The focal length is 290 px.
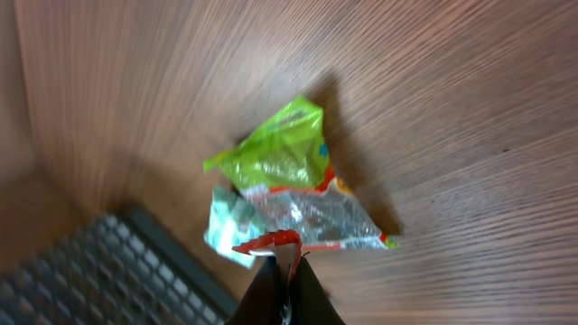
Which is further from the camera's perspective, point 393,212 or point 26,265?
point 26,265

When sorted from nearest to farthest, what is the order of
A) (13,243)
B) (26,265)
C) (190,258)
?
(26,265)
(190,258)
(13,243)

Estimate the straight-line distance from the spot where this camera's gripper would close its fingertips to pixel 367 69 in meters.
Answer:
0.157

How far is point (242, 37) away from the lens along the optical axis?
0.785 ft

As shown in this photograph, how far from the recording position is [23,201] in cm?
72.7

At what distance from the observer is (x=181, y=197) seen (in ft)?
1.452

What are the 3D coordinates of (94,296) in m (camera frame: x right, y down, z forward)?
(-0.291, 0.205, 0.440)

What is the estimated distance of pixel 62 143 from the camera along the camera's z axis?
0.575 meters

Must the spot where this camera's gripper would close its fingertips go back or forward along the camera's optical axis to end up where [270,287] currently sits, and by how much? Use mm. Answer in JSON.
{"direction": "back", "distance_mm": 25}

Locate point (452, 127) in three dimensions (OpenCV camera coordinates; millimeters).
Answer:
(112, -23, 196)

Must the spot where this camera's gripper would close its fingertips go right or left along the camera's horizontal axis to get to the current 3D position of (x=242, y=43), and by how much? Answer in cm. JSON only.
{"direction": "left", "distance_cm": 3.6}

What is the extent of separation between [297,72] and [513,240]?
208mm

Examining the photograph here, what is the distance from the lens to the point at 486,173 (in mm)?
201

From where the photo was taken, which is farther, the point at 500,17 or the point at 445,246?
the point at 445,246

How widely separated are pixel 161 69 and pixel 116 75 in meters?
0.091

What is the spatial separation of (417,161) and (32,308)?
0.518 meters

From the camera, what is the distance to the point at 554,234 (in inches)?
7.91

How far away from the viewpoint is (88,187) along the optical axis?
2.071ft

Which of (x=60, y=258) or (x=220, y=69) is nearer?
(x=220, y=69)

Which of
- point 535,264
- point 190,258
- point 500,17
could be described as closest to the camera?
point 500,17

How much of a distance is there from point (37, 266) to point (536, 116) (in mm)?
600

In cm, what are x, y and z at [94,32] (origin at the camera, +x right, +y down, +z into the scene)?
(-22.0, -14.8, 33.2)

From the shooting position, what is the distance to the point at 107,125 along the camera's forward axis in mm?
438

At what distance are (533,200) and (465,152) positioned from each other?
0.055 meters

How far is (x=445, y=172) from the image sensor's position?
0.216 metres

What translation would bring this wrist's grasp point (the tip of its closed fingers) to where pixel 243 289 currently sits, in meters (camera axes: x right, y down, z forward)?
(-0.075, 0.191, 0.420)

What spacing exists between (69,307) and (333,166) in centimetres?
43.7
